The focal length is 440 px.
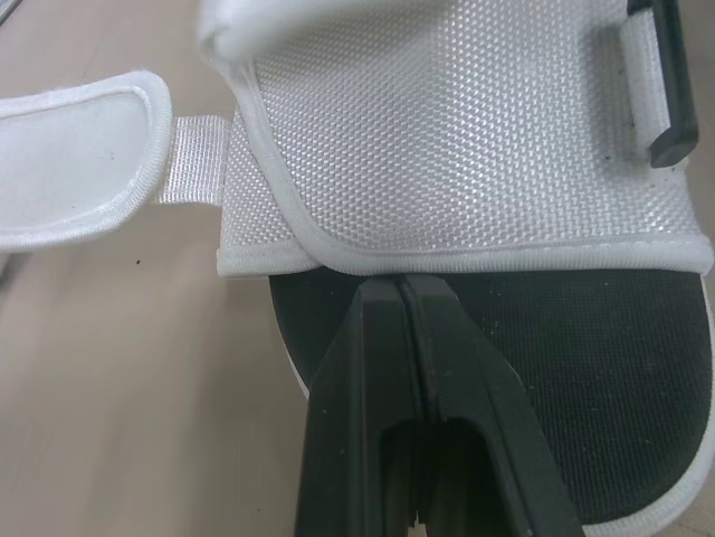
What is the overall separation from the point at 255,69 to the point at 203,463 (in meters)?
0.099

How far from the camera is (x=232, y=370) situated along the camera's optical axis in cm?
12.3

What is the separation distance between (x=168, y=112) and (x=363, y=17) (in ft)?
0.208

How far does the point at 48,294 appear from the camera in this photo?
17.3cm

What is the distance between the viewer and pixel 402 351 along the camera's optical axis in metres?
0.063

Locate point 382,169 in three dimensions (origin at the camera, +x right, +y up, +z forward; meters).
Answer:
(0.005, 0.020, 0.086)

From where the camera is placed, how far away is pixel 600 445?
7.6cm

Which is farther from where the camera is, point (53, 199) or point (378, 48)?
point (53, 199)

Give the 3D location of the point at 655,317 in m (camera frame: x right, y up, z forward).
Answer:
(0.055, -0.009, 0.081)

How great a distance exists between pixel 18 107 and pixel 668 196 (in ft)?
0.564

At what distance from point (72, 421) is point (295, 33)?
0.134 m

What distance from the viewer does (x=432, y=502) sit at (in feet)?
0.213

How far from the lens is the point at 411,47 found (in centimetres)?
8.8

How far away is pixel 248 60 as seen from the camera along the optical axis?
0.098 metres

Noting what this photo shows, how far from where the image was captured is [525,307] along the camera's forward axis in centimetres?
9.4

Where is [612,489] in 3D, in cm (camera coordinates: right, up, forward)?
(4.3, -3.8, 7.4)

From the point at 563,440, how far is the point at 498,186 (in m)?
0.048

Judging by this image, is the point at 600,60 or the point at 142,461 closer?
the point at 600,60

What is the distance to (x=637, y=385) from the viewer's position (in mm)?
78

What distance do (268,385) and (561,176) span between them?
0.086m

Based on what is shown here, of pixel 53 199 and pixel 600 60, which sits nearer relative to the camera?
pixel 600 60
